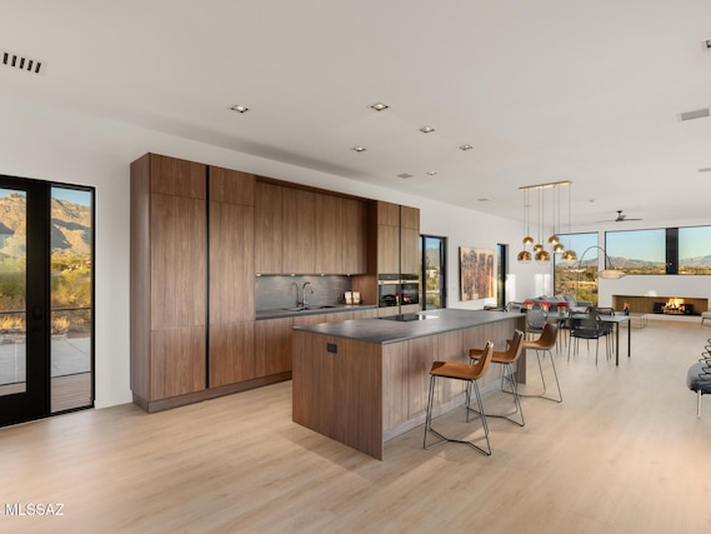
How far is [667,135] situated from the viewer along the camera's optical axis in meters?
4.56

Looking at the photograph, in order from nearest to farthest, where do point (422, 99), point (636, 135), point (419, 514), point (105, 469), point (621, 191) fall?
point (419, 514), point (105, 469), point (422, 99), point (636, 135), point (621, 191)

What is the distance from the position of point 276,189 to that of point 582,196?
6673 mm

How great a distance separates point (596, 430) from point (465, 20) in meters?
3.70

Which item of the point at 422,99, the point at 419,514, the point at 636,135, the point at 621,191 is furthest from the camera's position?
the point at 621,191

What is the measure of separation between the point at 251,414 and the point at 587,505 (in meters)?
3.03

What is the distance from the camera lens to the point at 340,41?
110 inches

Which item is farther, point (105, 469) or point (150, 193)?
point (150, 193)

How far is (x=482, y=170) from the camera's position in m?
6.31

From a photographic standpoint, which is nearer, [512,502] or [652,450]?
[512,502]

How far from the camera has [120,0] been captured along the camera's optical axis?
93.0 inches

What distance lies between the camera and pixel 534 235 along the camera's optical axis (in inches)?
523

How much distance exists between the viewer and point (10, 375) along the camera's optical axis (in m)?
3.78

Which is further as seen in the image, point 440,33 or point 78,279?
point 78,279

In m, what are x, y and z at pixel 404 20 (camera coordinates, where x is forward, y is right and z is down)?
(2.53, 0.32, -1.59)

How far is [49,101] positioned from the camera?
12.6ft

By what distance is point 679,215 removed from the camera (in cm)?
1096

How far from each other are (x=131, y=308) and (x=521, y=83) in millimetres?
4595

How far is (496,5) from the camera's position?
237 cm

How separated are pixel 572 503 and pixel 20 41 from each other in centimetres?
499

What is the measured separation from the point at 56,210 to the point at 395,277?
194 inches

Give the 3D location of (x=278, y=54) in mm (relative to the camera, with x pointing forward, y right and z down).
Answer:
(2956, -588, -1611)

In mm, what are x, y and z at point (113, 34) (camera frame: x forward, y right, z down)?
(2723, -1695, -1625)
